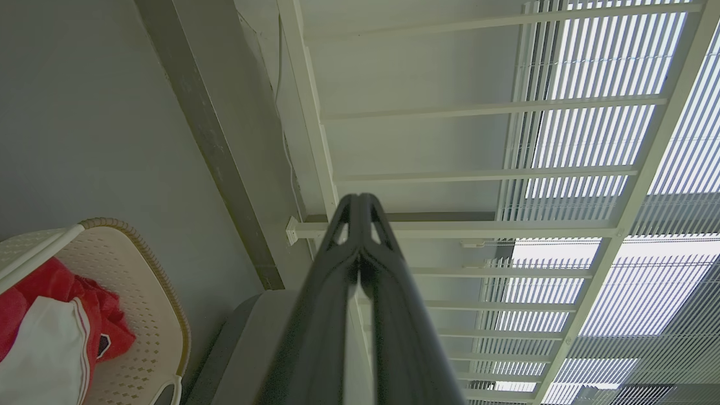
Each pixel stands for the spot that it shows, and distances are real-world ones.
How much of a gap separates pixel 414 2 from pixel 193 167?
69.8 centimetres

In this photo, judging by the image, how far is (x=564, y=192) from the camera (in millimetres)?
1020

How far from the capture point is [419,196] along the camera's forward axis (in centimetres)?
116.9

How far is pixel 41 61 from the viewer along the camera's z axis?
38.0 centimetres

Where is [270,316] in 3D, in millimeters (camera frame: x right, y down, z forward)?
(-208, 262, 729)

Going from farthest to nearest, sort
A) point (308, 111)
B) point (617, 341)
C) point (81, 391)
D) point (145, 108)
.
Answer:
point (617, 341) → point (308, 111) → point (145, 108) → point (81, 391)

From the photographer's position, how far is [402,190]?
116.2 centimetres

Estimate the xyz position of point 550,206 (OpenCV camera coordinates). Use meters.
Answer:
(0.621, 0.013, 1.052)

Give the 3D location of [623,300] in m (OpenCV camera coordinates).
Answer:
(1.077, 0.402, 1.318)

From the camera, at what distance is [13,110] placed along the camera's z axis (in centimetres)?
35.3

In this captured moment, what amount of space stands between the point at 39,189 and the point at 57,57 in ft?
0.62

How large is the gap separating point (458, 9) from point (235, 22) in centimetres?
57.9

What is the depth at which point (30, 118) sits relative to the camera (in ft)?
1.22

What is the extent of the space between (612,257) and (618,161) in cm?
30.2

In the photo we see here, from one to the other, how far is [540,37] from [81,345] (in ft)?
3.61

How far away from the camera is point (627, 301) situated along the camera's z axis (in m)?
1.32

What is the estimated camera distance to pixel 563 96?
85.7cm

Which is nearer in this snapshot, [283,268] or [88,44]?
[88,44]

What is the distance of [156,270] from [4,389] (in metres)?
0.19

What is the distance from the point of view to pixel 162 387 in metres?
0.45

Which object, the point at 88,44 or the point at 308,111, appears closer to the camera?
the point at 88,44

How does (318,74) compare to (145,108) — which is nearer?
(145,108)

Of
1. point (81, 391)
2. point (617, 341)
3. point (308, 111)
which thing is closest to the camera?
point (81, 391)
